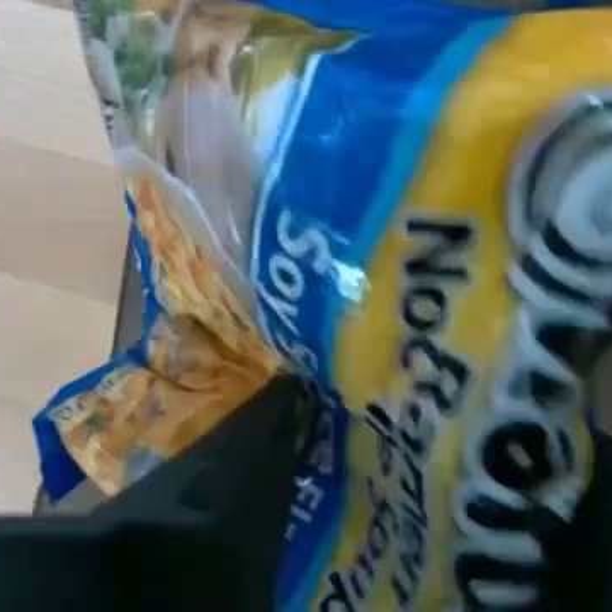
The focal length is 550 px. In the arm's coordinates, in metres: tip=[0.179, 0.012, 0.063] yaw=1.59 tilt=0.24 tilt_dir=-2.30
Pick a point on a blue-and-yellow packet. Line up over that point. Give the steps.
Blue-and-yellow packet: at (470, 271)
Spot straight below the gripper: (384, 402)
Error right in the picture ≈ 0.012 m
Error up in the picture ≈ 0.033 m
Picture right, in the arm's axes = (cos(yaw), sin(yaw)) = (cos(1.59), sin(1.59)) = (-0.019, 1.000)
Picture up, in the arm's axes = (-sin(yaw), cos(yaw)) = (-1.000, -0.019)
Move = error right * picture right + error up * picture up = 0.012 * (-0.019, 1.000) + 0.033 * (-1.000, -0.019) = (-0.033, 0.011) m
Target = tip + move = (0.179, 0.012) + (-0.033, 0.011) = (0.146, 0.023) m
Length of the move = sqrt((-0.033)^2 + 0.011^2) = 0.035 m
Already lined up (within 0.02 m)? 0.035 >= 0.02, so no
